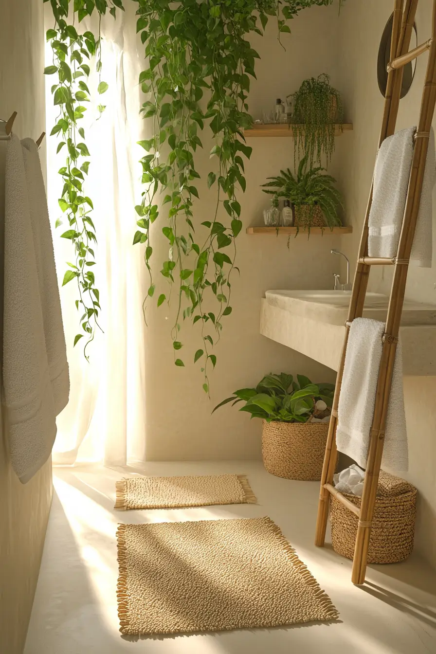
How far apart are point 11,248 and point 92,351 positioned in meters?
2.11

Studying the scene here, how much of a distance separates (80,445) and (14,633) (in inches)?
73.6

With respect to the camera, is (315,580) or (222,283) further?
(222,283)

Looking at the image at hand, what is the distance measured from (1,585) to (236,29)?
8.50ft

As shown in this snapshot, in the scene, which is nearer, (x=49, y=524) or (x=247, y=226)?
(x=49, y=524)

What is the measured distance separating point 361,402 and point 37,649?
1.21m

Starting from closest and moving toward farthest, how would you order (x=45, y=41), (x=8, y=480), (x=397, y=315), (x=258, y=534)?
(x=8, y=480) < (x=397, y=315) < (x=258, y=534) < (x=45, y=41)

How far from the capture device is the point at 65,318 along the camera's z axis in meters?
3.34

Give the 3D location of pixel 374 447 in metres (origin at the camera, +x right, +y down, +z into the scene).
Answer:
(0.50, 0.39, 2.04)

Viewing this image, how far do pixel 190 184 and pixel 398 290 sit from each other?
1681 millimetres

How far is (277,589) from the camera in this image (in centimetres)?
210

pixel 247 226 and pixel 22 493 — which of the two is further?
pixel 247 226

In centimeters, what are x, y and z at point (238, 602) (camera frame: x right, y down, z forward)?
(6, 87, 202)

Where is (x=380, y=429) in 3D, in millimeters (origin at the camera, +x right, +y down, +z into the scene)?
(519, 329, 2041)

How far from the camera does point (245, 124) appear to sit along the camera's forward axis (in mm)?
3018

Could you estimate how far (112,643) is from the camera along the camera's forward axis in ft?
5.88

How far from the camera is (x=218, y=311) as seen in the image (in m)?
3.51

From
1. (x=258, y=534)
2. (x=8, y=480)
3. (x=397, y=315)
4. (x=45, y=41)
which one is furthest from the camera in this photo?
(x=45, y=41)

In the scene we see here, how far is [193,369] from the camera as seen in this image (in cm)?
351

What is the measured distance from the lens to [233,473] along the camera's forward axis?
3332 mm

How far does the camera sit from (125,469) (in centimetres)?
336

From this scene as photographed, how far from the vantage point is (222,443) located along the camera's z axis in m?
3.57

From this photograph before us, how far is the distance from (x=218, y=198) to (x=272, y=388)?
105cm
